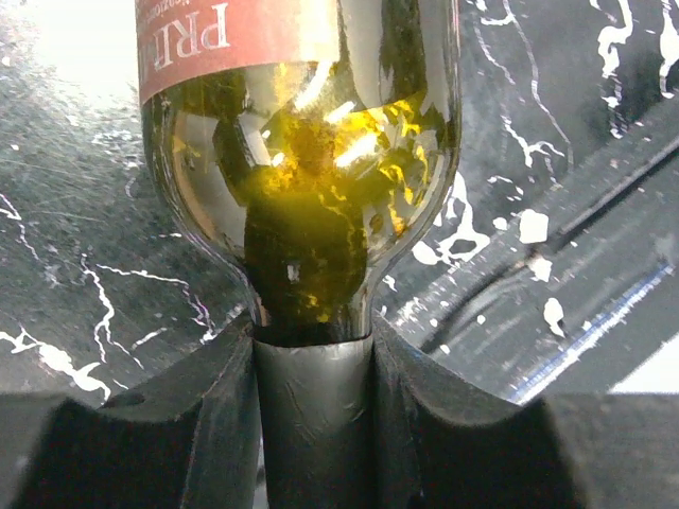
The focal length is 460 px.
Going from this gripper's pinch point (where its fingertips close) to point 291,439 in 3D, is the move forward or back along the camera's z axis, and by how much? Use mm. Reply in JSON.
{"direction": "back", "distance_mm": 48}

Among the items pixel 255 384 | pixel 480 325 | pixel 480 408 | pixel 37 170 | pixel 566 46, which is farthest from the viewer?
pixel 480 325

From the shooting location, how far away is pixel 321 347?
0.327 feet

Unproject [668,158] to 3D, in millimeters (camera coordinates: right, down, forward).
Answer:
(198, -58, 282)

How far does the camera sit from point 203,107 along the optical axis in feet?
0.274

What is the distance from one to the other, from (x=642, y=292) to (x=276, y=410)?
11.40 inches

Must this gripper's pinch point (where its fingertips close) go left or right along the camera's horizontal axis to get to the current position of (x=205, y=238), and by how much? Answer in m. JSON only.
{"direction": "left", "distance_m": 0.020}

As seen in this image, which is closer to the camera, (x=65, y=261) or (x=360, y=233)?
(x=360, y=233)

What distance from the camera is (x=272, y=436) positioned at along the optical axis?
0.342ft

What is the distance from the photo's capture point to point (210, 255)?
4.02 inches

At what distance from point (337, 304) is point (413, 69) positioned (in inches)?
1.98

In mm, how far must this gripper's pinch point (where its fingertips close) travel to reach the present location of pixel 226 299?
73

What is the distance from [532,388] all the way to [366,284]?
0.233 meters

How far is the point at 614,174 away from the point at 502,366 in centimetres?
13.1

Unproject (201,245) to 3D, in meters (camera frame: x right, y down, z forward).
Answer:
(-0.031, -0.002, 0.101)

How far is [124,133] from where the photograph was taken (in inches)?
6.88

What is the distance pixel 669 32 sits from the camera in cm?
25.3

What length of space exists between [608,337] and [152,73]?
0.313m

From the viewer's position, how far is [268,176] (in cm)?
8.5

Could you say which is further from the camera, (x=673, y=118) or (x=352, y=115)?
(x=673, y=118)

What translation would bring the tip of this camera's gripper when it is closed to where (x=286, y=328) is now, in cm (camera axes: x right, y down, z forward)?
(-0.3, -0.3, -4.8)

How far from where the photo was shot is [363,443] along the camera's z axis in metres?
0.104

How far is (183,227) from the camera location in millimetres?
100

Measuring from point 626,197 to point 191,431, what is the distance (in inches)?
11.76

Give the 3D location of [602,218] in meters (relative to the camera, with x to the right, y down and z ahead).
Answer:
(0.157, -0.021, 0.280)

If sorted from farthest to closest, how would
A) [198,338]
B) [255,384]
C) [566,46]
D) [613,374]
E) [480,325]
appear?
1. [613,374]
2. [480,325]
3. [566,46]
4. [198,338]
5. [255,384]

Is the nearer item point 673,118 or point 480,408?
point 480,408
